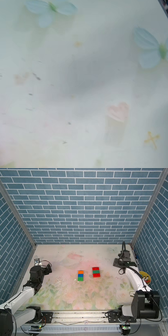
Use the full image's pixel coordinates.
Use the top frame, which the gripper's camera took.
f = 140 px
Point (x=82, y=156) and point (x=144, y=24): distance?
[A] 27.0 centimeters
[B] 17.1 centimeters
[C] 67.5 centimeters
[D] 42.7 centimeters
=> [A] 27.0 centimeters
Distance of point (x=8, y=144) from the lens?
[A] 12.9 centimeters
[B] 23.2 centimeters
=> [B] 23.2 centimeters
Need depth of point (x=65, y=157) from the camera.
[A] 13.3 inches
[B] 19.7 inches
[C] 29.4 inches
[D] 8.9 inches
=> [D] 8.9 inches
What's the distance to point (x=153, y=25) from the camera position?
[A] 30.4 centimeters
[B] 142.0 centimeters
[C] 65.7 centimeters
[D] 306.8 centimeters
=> [A] 30.4 centimeters
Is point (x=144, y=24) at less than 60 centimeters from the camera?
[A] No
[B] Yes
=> [B] Yes
